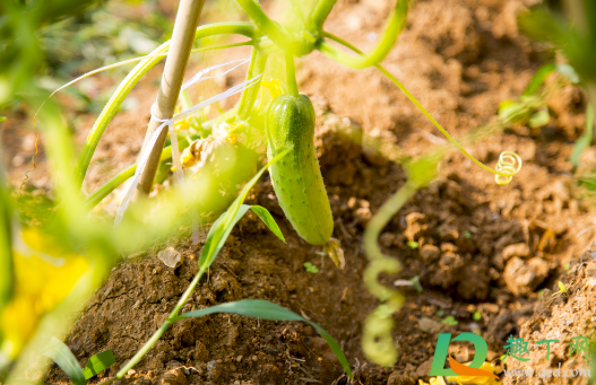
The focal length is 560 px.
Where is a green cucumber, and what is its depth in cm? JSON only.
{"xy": [298, 168], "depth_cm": 51.3}
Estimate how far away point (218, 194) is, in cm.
57.2
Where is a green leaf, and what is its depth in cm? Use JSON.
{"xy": [269, 313], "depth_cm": 39.6}
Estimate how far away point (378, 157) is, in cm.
71.3
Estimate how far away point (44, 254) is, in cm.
32.0
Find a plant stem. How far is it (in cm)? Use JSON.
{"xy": [163, 326], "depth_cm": 39.0}
